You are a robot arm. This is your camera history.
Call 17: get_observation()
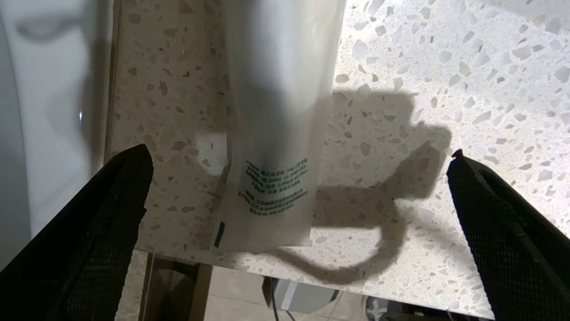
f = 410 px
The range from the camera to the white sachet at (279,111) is 11.5 cm.
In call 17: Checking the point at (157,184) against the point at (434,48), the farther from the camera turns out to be the point at (157,184).
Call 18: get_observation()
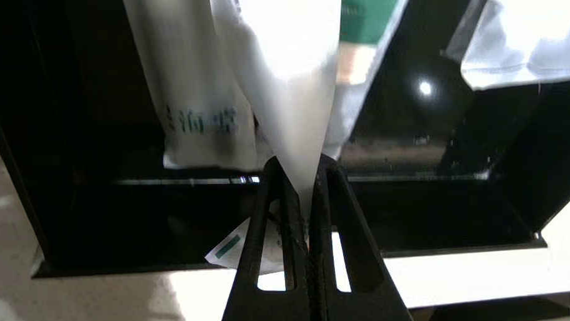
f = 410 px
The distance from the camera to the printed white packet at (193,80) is 12.4 cm.
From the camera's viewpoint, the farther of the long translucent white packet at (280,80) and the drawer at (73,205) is the drawer.
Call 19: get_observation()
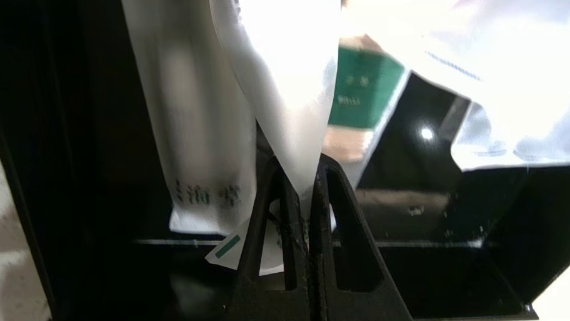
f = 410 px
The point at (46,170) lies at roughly 12.0 cm from the camera.
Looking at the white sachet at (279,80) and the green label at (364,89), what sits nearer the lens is the white sachet.
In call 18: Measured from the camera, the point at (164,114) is 13.4 cm away.
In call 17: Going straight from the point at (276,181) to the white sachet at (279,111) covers 2.1 cm.
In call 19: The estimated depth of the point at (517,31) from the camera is 11.8 cm.
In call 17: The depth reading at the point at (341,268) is 16.6 cm.
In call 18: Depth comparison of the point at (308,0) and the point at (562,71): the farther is the point at (562,71).
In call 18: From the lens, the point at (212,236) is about 15.6 cm away.
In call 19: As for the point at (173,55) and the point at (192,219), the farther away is the point at (192,219).
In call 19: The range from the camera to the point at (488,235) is 20.7 cm.
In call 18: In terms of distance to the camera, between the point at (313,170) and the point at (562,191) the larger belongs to the point at (562,191).
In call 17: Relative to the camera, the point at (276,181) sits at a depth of 12.2 cm.
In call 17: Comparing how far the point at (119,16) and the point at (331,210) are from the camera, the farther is the point at (331,210).
